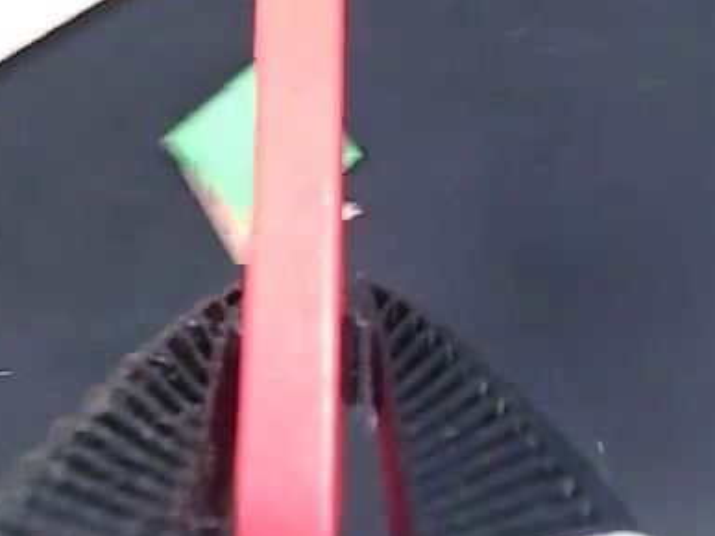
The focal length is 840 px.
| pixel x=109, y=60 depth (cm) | 22.0 |
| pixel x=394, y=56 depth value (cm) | 24.0 |
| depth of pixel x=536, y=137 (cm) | 26.3 |
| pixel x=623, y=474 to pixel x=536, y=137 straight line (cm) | 14.6 |
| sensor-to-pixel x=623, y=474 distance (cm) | 33.3 |
